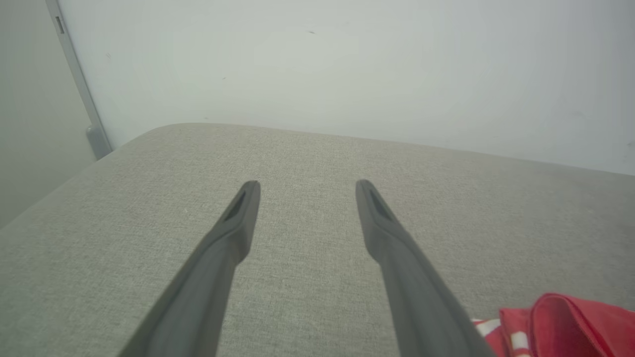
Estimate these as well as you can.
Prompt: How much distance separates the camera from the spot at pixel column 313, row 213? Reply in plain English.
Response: Depth: 0.269 metres.

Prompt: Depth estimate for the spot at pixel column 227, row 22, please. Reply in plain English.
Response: It's about 0.546 metres away.

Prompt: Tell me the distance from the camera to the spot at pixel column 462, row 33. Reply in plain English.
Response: It's about 0.499 metres away.

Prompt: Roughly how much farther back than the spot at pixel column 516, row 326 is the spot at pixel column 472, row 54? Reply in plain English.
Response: Roughly 0.369 metres.

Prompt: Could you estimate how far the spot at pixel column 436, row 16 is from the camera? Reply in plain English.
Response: 0.490 metres or so.

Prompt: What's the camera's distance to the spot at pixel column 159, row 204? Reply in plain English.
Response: It's about 0.268 metres away.

